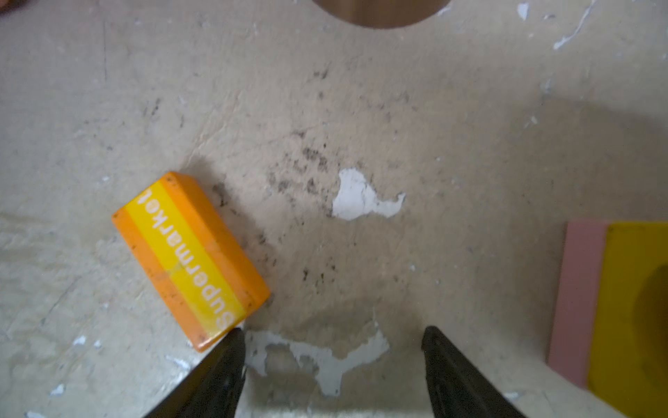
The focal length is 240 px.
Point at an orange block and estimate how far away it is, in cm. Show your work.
Location: (209, 285)
Endpoints: (145, 190), (236, 324)
Span in the image = √((236 - 145)² + (324 - 190)²) = 162 px
True span ≈ 5.7 cm
Depth = focal length · true span / span in the image = 240 · 5.7 / 162 = 8.4 cm
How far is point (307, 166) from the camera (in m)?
0.103
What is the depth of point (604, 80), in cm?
10.7
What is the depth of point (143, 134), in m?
0.102
